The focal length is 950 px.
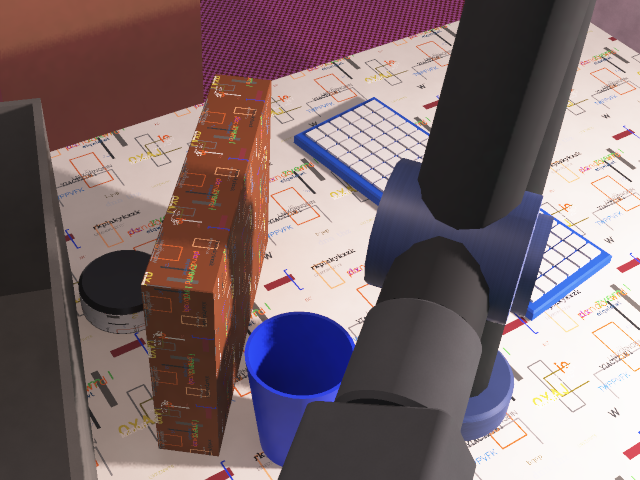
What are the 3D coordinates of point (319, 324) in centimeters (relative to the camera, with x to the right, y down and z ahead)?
(0.0, 6.9, 77.5)

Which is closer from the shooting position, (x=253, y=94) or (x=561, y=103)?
(x=561, y=103)

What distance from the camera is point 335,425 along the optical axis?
467mm

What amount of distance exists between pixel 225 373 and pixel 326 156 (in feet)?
1.227

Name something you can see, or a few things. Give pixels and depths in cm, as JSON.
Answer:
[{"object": "can", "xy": [114, 291], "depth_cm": 88.6}, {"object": "cup", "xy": [293, 369], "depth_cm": 80.9}]

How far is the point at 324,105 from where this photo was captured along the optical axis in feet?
3.866

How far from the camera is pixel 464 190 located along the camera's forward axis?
0.515m

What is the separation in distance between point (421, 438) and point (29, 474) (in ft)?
1.478

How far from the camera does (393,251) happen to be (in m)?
0.539

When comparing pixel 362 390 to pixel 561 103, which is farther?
pixel 561 103

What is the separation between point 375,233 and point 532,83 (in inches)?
4.79

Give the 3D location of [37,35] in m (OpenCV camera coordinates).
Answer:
(-0.574, -0.416, 1.938)

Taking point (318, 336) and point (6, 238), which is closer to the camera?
point (318, 336)

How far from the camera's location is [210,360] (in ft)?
2.350

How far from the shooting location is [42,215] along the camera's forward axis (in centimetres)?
86.4

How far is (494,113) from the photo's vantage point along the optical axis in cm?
48.9

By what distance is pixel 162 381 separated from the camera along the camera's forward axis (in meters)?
0.741

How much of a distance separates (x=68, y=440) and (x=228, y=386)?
27.0cm
